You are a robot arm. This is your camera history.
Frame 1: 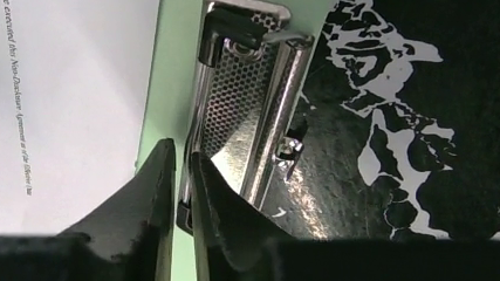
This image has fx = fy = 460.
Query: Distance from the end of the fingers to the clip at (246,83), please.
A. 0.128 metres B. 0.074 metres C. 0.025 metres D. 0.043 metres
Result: D.
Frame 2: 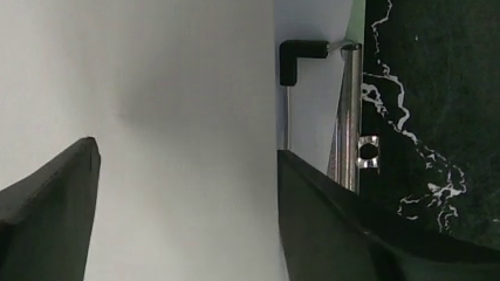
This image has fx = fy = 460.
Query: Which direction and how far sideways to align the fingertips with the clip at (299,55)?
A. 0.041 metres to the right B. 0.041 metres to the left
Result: A.
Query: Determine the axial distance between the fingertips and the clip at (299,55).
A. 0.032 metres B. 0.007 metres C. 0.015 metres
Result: A.
